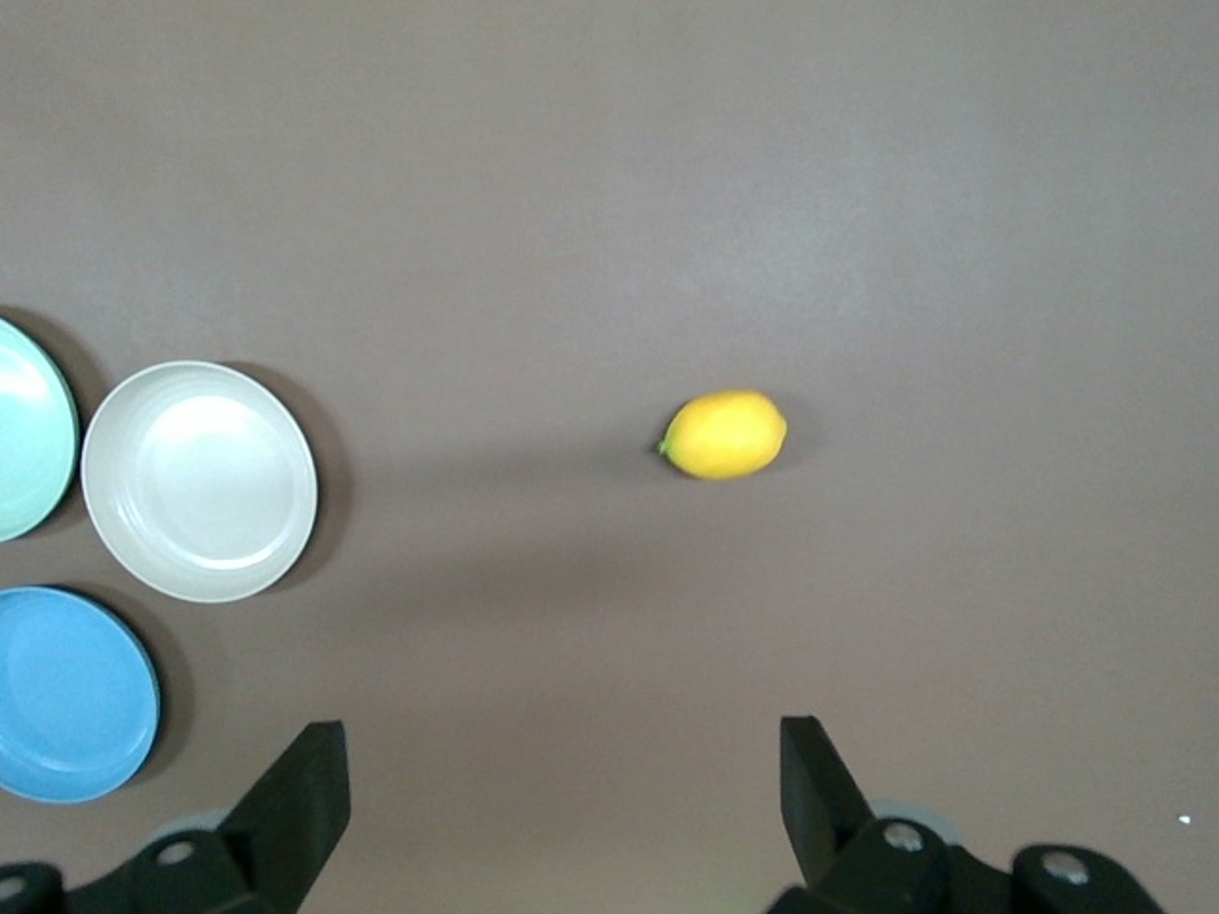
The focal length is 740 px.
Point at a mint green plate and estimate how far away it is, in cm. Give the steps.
Pixel: (25, 429)
Edge pixels: (39, 347), (39, 524)
Apparent span = 524 − 347 = 177 px
Real span ≈ 14.8 cm
Depth = focal length × real span ÷ apparent span = 740 × 14.8 ÷ 177 = 61.9 cm
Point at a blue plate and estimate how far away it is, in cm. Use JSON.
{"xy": [69, 692], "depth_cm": 64.5}
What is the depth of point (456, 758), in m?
0.634
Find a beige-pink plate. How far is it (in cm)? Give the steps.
Pixel: (200, 480)
Edge pixels: (199, 362), (199, 602)
Apparent span = 602 − 362 = 240 px
Real span ≈ 20.0 cm
Depth = focal length × real span ÷ apparent span = 740 × 20.0 ÷ 240 = 61.7 cm
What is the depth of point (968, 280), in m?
0.538
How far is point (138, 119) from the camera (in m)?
0.572
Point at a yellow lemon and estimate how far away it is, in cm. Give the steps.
Pixel: (722, 433)
Edge pixels: (657, 447), (787, 425)
Apparent span = √((787 − 657)² + (447 − 425)²) = 132 px
Real span ≈ 9.5 cm
Depth = focal length × real span ÷ apparent span = 740 × 9.5 ÷ 132 = 53.3 cm
